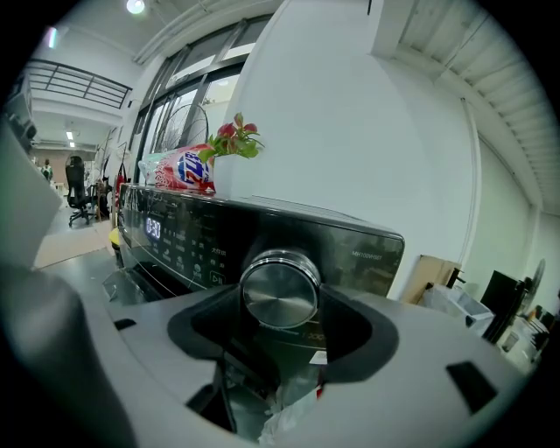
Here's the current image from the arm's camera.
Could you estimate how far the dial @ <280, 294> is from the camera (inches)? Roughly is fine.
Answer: Maybe 4 inches.
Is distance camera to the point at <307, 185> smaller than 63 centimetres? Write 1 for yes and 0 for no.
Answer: 0
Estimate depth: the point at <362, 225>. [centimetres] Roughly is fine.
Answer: About 10 centimetres.
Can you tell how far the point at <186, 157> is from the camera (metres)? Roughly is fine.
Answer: It's about 0.28 metres away.
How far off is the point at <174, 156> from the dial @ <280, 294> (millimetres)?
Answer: approx 390 millimetres
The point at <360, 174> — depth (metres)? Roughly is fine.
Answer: 0.72 metres or so.
